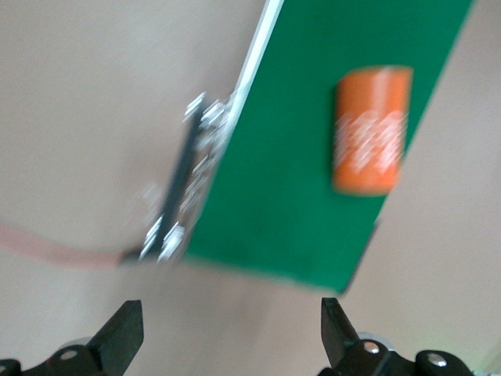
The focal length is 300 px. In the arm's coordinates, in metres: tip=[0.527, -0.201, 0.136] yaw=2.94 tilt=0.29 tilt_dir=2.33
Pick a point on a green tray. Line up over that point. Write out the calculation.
Green tray: pixel (275, 218)
Where the gripper would land: (216, 247)
Gap right in the image ≈ 0.049 m
Gap up in the image ≈ 0.020 m
Image right, in the arm's axes = (cos(yaw), sin(yaw)) = (cos(2.94), sin(2.94)) = (-0.980, 0.200)
Image up, in the arm's axes = (-sin(yaw), cos(yaw)) = (-0.200, -0.980)
Move = gap right × image right + gap up × image up = 0.049 × (-0.980, 0.200) + 0.020 × (-0.200, -0.980) = (-0.052, -0.010) m
Goal = tip + move = (0.527, -0.201) + (-0.052, -0.010) = (0.475, -0.211) m
Distance to move = √((-0.052)² + (-0.010)²) = 0.053 m
Already lined up (within 0.02 m)? 0.053 ≥ 0.02, so no
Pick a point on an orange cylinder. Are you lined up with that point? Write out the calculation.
Orange cylinder: pixel (371, 94)
Where the gripper would land: (216, 247)
Gap right in the image ≈ 0.111 m
Gap up in the image ≈ 0.113 m
Image right, in the arm's axes = (cos(yaw), sin(yaw)) = (cos(2.94), sin(2.94)) = (-0.980, 0.200)
Image up, in the arm's axes = (-sin(yaw), cos(yaw)) = (-0.200, -0.980)
Move = gap right × image right + gap up × image up = 0.111 × (-0.980, 0.200) + 0.113 × (-0.200, -0.980) = (-0.131, -0.089) m
Goal = tip + move = (0.527, -0.201) + (-0.131, -0.089) = (0.396, -0.290) m
Distance to move = √((-0.131)² + (-0.089)²) = 0.158 m
Lined up (within 0.02 m)? 0.158 ≥ 0.02, so no
